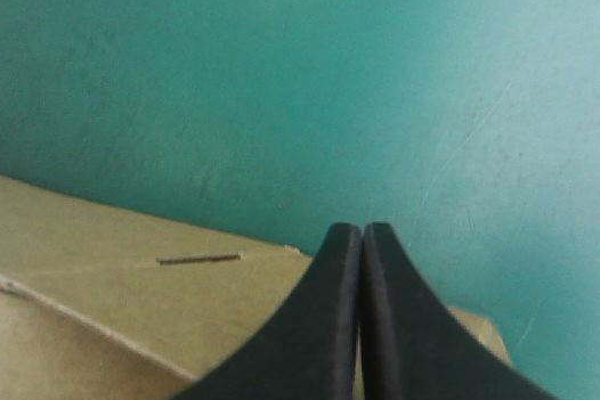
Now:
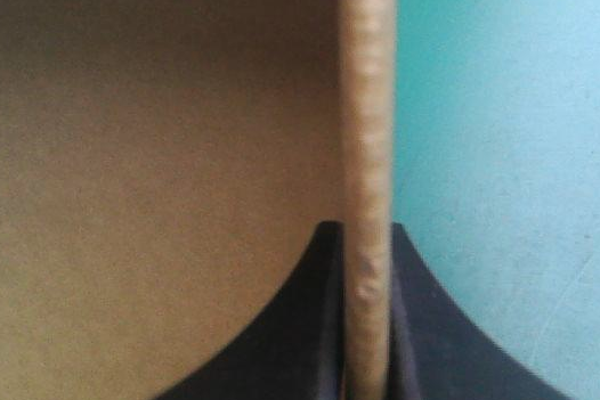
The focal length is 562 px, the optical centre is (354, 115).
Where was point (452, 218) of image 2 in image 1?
[381, 128]
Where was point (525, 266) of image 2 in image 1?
[430, 164]
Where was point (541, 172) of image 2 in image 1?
[450, 91]
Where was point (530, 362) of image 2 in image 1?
[427, 230]
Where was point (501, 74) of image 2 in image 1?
[428, 2]
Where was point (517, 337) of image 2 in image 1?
[420, 214]
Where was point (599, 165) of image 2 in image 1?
[494, 85]
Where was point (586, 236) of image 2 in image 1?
[477, 142]
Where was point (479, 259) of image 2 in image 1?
[399, 159]
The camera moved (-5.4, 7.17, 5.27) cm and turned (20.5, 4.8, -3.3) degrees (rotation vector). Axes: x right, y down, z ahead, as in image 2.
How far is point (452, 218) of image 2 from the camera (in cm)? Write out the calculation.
Same point in image 1: (381, 128)
Lens distortion: small
Without the rotation = (381, 128) rotated by (-20.5, -4.8, 3.3) degrees = (327, 340)
Parallax in x = 327 - 452 = -125 px
Pixels from centre = 327 - 354 = -27 px
Depth = (focal length * move right - pixels from centre * move ahead) / parallax = (562 * (-5.4) - (-27) * 5.27) / (-125) = (-3034.8 - (-142.29)) / (-125) = -2892.51 / (-125) = 23.1 cm
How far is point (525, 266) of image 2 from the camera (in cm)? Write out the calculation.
Same point in image 1: (430, 164)
Lens distortion: small
Without the rotation = (430, 164) rotated by (-20.5, -4.8, 3.3) degrees = (378, 385)
Parallax in x = 378 - 525 = -147 px
Pixels from centre = 378 - 354 = 24 px
Depth = (focal length * move right - pixels from centre * move ahead) / parallax = (562 * (-5.4) - 24 * 5.27) / (-147) = (-3034.8 - 126.48) / (-147) = -3161.28 / (-147) = 21.5 cm
